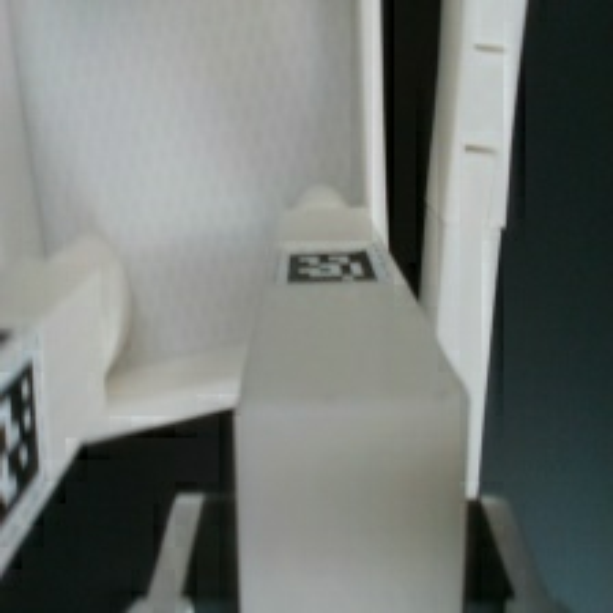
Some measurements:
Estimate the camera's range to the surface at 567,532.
0.206 meters or so.
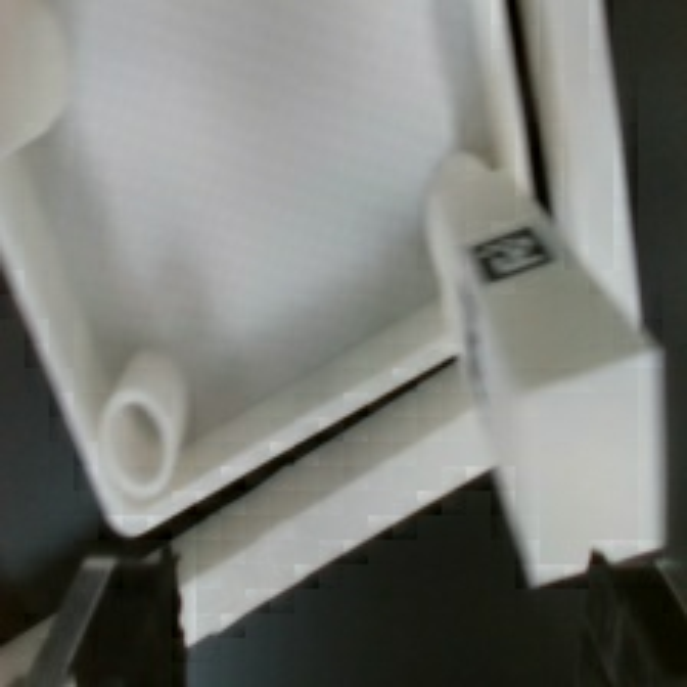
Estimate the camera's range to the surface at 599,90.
0.192 meters or so.
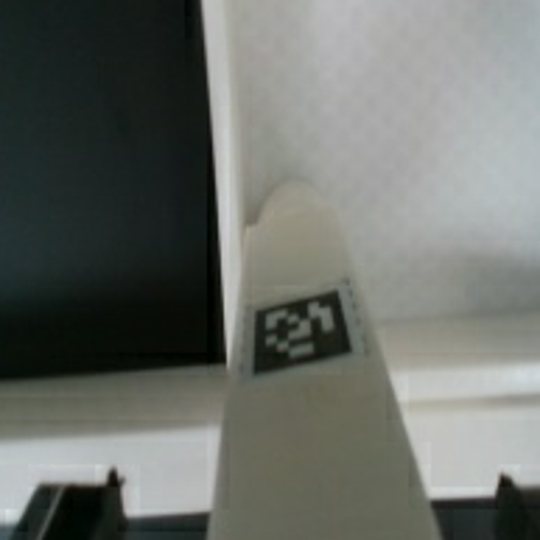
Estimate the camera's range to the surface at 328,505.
0.066 meters or so.
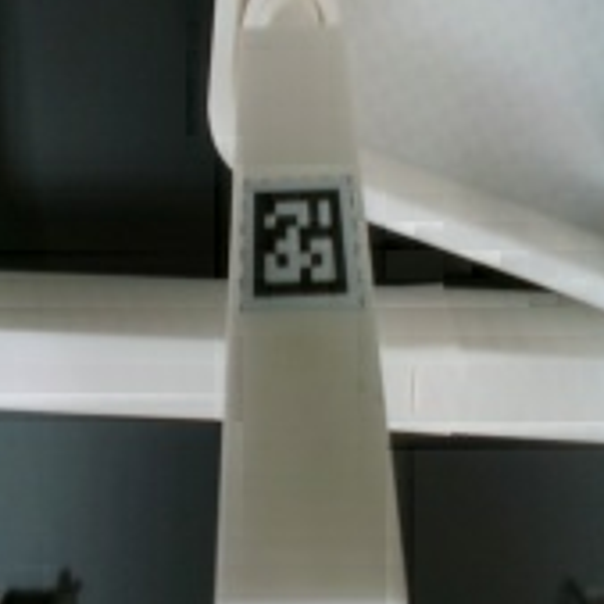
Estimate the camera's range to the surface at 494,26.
0.199 meters or so.
